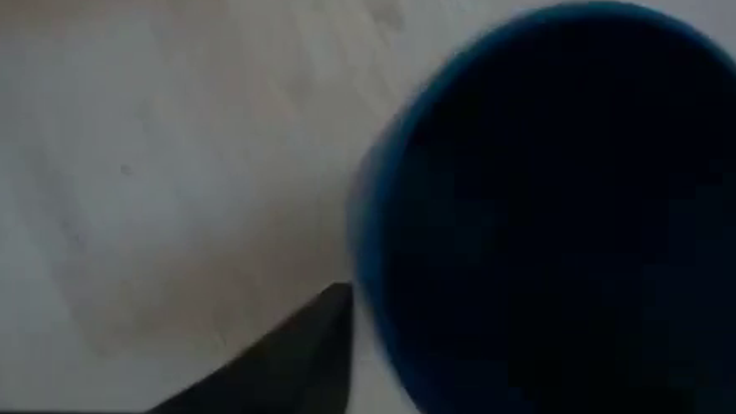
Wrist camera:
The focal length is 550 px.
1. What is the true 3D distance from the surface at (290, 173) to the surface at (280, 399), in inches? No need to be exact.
5 in.
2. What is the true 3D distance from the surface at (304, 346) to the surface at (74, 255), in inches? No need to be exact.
5 in.
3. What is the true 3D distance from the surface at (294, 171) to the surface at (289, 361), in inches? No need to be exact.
5 in.
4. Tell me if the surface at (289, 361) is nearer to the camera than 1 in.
No.
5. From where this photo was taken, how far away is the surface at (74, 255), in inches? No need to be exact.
7 in.
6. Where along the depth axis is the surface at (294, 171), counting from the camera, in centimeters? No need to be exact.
18 cm.
